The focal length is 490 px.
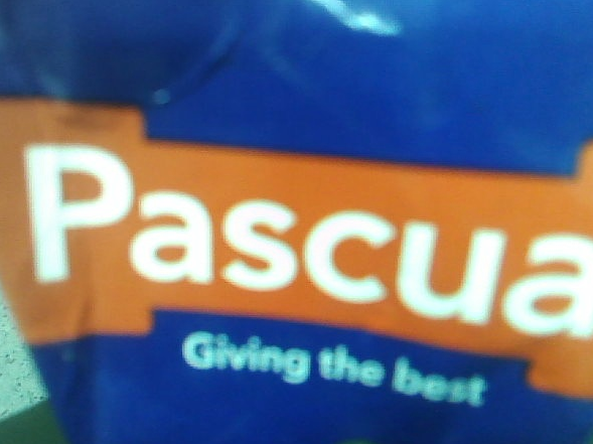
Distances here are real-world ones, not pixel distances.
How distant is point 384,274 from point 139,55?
0.118 ft

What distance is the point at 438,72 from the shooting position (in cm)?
6.0

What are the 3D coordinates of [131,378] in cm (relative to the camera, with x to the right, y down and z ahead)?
(-2.2, 2.1, 6.7)

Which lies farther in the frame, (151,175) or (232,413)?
(232,413)

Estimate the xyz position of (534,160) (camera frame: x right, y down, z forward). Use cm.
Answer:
(2.9, -0.8, 6.2)

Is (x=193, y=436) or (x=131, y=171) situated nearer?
(x=131, y=171)

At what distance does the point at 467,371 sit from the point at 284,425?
25 millimetres

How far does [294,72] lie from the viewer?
0.196ft

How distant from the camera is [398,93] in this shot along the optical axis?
61mm

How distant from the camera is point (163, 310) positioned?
0.187 ft

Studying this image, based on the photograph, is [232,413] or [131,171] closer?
[131,171]

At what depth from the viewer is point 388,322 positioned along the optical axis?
6.0 centimetres

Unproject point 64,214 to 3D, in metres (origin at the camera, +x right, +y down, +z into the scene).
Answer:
(-0.022, -0.001, 0.047)

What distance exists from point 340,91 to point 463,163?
0.02 m

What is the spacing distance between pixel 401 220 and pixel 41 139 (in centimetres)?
4.0

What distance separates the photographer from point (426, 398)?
0.214 ft

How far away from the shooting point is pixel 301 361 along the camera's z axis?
0.06 m

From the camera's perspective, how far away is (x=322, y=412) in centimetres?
6.5

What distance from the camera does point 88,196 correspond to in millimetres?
46
